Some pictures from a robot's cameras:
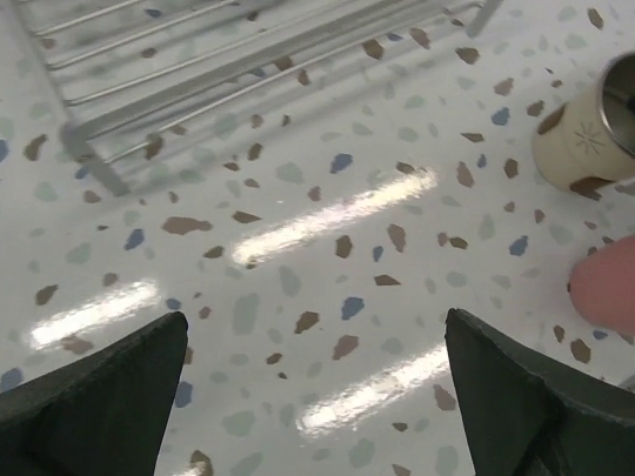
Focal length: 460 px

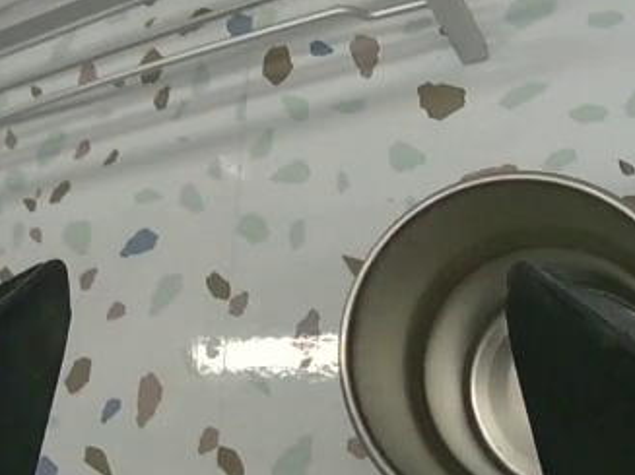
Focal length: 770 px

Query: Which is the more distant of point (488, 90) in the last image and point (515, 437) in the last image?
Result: Point (488, 90) in the last image
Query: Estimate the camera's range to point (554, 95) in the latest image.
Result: About 26.3 centimeters
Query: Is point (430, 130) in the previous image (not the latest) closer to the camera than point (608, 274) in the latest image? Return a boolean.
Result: False
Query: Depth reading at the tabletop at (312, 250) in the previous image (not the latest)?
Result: About 31.5 centimeters
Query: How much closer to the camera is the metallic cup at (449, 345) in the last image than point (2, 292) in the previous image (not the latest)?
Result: 6.4 centimeters
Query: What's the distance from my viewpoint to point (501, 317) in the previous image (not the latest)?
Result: About 32.1 centimeters
